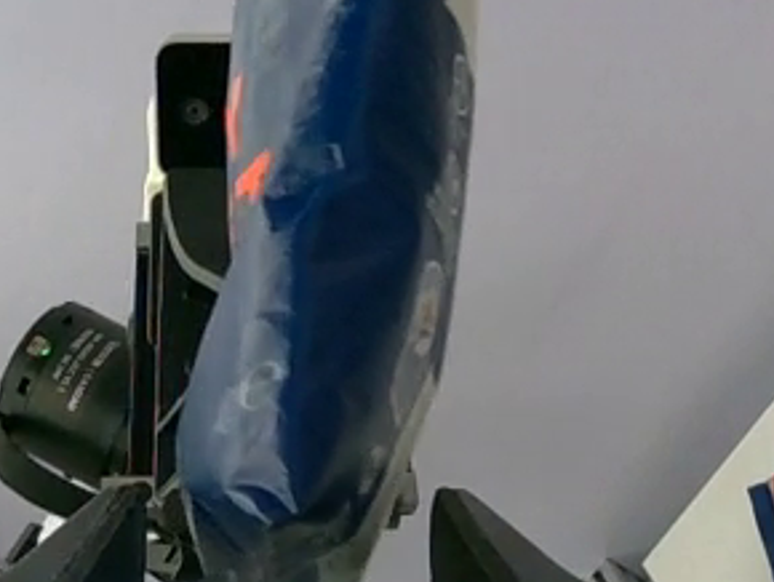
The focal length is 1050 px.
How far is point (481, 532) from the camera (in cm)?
12.2
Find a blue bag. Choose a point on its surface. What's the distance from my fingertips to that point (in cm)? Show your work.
Where the fingertips would meet: at (283, 513), depth ≈ 14.9 cm
Blue bag: at (353, 20), depth ≈ 11.4 cm
Ahead = object depth - fingertip depth = 11.4 - 14.9 = -3.5 cm
Right of the fingertips ≈ 0.8 cm
Down from the fingertips ≈ -5.8 cm
Distance = √(ahead² + right² + down²) = √((-3.5)² + 0.8² + (-5.8)²) = 6.8 cm
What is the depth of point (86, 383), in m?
0.354
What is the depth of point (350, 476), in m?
0.108
